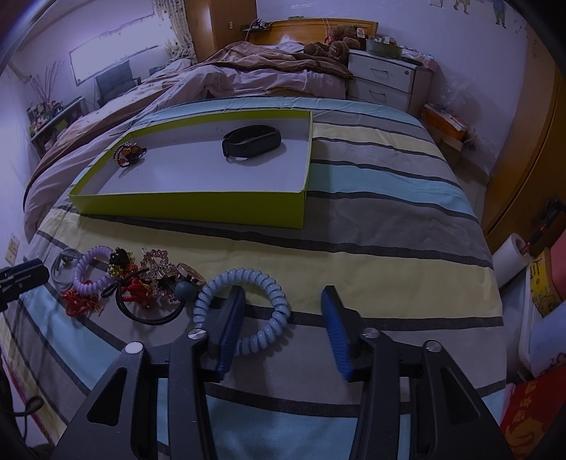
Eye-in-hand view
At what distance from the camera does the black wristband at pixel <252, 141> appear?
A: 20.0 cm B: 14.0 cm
A: 20.0 cm

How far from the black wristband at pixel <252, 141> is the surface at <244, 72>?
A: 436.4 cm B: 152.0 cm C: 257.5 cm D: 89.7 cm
D: 89.7 cm

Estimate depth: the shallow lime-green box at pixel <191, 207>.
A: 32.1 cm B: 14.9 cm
B: 14.9 cm

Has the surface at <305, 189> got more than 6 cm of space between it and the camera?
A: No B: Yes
B: Yes

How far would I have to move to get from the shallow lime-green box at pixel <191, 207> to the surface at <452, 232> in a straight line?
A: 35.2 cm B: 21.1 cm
B: 21.1 cm

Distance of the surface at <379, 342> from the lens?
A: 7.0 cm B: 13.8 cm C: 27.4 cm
A: 7.0 cm

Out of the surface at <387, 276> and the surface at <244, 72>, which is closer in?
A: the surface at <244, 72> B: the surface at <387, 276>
B: the surface at <387, 276>

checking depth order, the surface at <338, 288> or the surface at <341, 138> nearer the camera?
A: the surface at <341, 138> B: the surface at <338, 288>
B: the surface at <338, 288>

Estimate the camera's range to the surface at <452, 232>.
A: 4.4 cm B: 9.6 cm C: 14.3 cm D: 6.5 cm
C: 14.3 cm

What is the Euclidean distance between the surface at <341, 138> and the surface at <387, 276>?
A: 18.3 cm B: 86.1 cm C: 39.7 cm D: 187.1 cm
A: 18.3 cm

